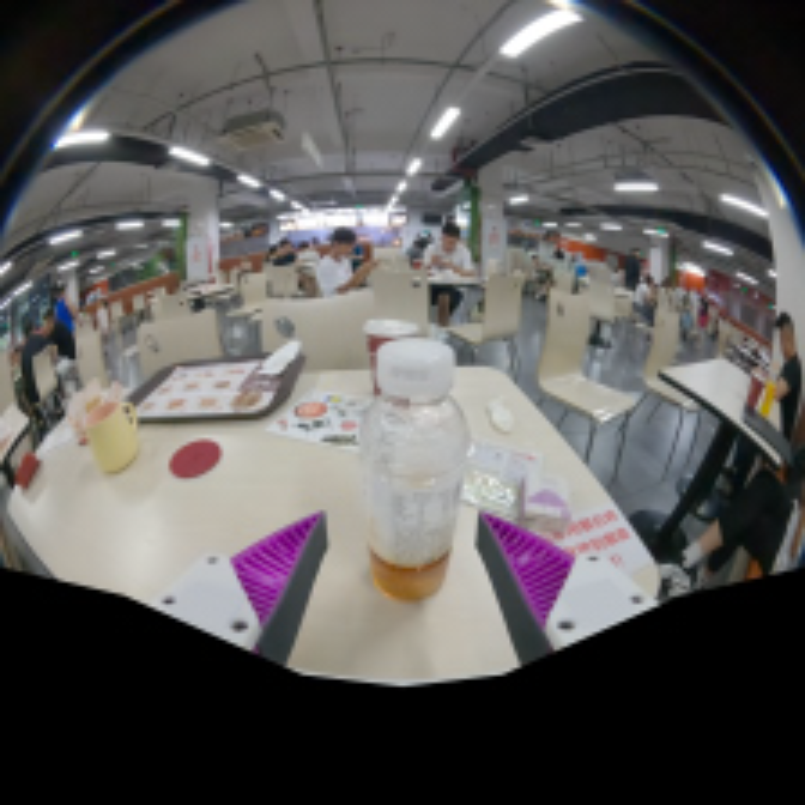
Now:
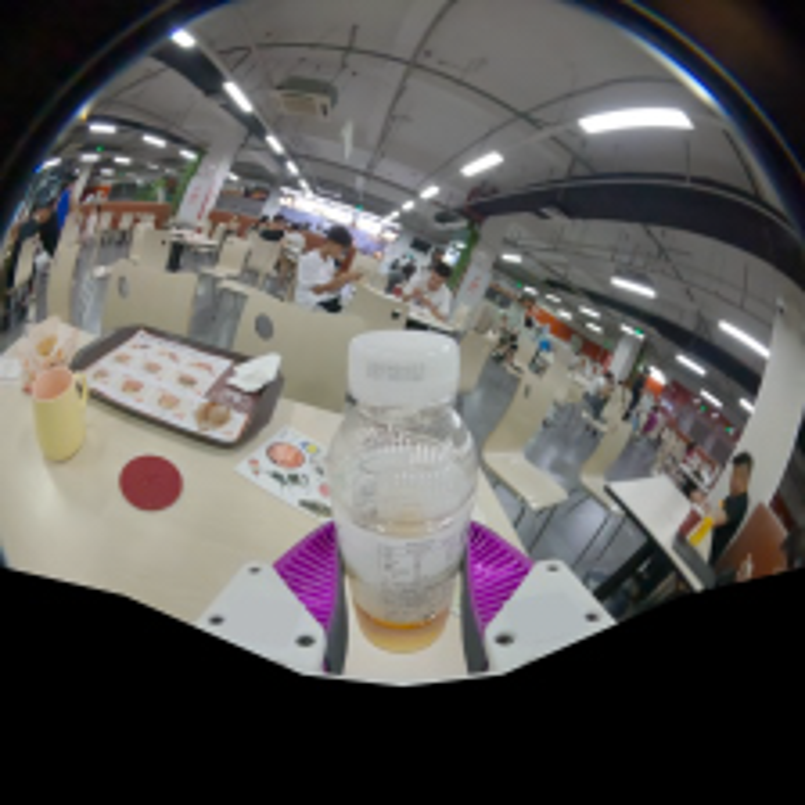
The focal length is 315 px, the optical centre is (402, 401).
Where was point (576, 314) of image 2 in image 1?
[600, 232]
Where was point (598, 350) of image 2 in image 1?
[634, 261]
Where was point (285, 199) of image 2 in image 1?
[285, 225]
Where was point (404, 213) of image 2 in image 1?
[402, 195]
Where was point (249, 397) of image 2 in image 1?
[276, 378]
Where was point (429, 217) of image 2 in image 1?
[427, 189]
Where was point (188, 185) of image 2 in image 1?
[186, 248]
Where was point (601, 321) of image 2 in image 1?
[626, 232]
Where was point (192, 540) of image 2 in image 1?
[227, 487]
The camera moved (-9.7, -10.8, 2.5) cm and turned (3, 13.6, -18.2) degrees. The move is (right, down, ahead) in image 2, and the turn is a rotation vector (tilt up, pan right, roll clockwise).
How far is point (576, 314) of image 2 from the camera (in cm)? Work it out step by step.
In image 1: (600, 232)
Lens distortion: too large to triangulate
Depth by eye: about 734.0 cm
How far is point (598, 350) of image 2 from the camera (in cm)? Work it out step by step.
In image 1: (634, 261)
Lens distortion: too large to triangulate
Depth by eye: about 719.1 cm
